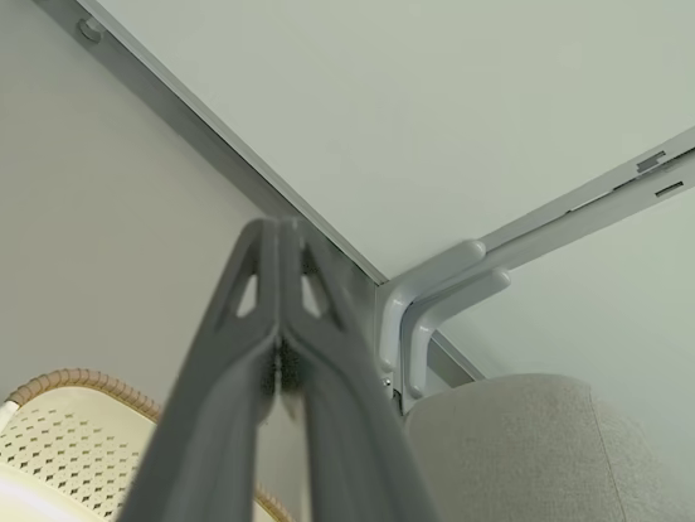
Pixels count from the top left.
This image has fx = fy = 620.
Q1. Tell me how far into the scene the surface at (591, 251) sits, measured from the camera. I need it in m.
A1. Estimated at 0.933 metres.

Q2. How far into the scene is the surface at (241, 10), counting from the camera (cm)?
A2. Somewhere near 71.4 centimetres.

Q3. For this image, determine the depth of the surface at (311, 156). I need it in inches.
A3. Roughly 33.6 inches from the viewpoint.

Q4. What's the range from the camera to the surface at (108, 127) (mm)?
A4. It's roughly 753 millimetres from the lens.

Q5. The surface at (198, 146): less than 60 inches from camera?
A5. yes

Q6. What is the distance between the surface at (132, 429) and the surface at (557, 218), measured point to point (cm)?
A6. Looks like 65.9 centimetres.

